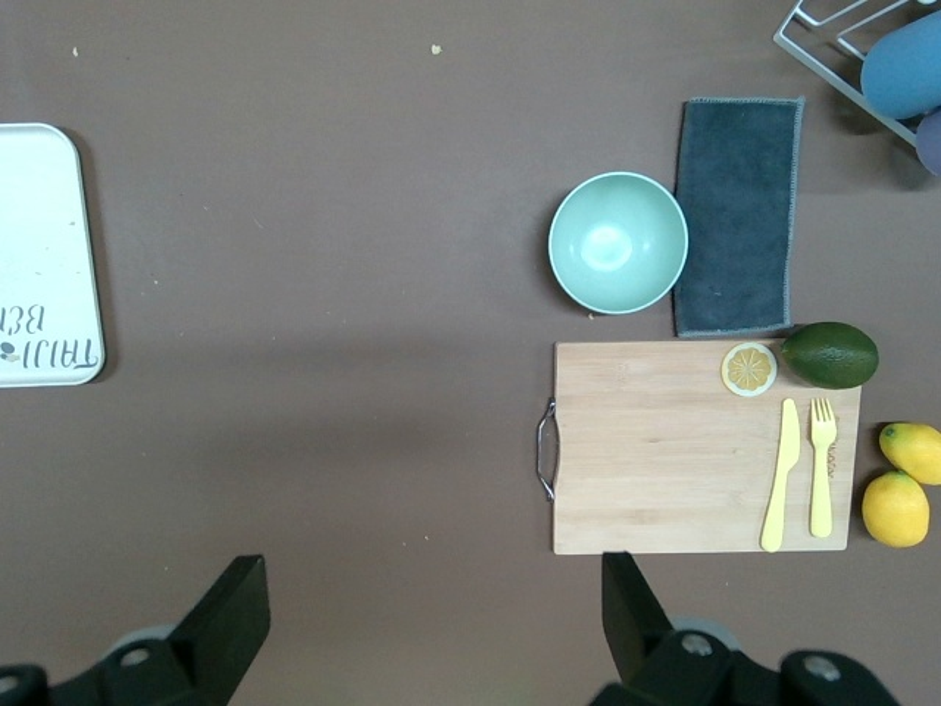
[request] Would the cutting board located at <668, 456> sit on the right once the photo is rotated through 180 degrees?
1) yes 2) no
[reply] 2
[request] With x growing to the right, is centre_x minus the cutting board located at <668, 456>'s x less than zero?
1) no 2) yes
[reply] 2
